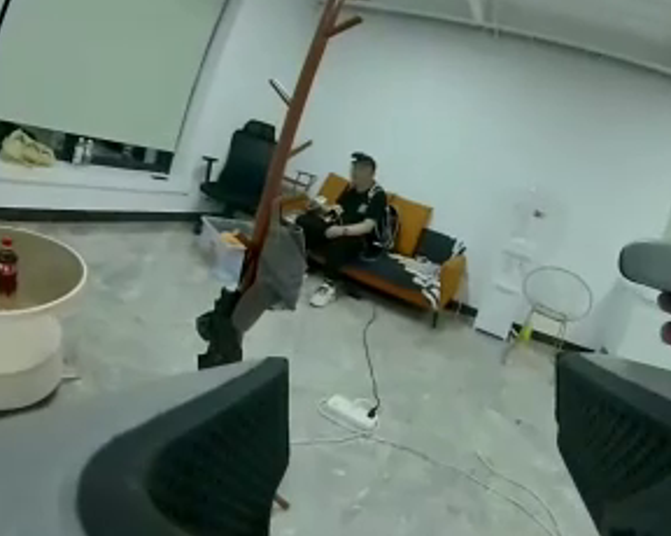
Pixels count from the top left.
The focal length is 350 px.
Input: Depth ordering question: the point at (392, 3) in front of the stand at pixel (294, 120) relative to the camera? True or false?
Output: False
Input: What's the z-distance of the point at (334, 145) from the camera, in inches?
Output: 141.8 in
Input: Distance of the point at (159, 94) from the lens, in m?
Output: 2.841 m
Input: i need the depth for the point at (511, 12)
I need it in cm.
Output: 242.8 cm
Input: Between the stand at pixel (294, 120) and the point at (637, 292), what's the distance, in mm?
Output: 2809 mm
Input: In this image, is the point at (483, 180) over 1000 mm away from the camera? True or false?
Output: True
